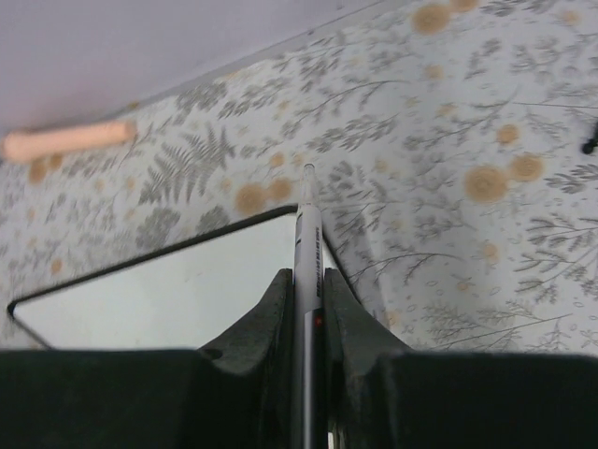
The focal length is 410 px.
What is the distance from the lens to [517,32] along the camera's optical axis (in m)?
0.411

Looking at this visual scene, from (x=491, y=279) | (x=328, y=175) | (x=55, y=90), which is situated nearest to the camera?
(x=491, y=279)

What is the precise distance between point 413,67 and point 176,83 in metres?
0.321

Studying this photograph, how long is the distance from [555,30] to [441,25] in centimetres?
11.3

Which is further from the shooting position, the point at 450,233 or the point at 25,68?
the point at 25,68

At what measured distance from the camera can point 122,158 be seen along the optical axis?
0.582 m

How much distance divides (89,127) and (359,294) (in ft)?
1.442

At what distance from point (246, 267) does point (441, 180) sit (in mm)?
228

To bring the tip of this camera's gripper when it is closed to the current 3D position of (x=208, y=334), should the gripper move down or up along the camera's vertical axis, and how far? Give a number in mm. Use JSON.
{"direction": "down", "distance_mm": 77}

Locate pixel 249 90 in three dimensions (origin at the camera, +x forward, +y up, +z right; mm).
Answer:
(522, 172, -63)

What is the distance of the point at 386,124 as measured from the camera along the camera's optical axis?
1.462 feet

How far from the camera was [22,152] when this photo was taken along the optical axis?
60.5cm

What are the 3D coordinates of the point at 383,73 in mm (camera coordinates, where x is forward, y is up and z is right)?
(459, 172, 97)

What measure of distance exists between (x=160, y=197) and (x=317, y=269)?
45.2cm

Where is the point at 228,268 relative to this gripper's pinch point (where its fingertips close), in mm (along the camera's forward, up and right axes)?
(160, -14, -57)

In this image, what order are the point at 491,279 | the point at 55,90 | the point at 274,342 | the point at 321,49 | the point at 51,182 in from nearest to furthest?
the point at 274,342 < the point at 491,279 < the point at 321,49 < the point at 55,90 < the point at 51,182

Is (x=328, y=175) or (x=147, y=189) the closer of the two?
(x=328, y=175)

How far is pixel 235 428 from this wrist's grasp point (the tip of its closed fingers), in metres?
0.096

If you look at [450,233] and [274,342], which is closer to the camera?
[274,342]

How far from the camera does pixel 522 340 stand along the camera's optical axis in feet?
1.178

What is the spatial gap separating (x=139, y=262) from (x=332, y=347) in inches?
10.33

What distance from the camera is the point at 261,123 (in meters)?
0.506

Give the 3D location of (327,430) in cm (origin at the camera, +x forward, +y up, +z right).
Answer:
(9.0, -4.7, 0.6)

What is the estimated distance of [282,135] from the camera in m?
0.492

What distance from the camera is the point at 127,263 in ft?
1.037

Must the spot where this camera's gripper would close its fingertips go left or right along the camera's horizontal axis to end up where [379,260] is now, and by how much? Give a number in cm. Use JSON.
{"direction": "right", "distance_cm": 8.1}

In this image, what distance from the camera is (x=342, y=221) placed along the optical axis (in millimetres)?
444
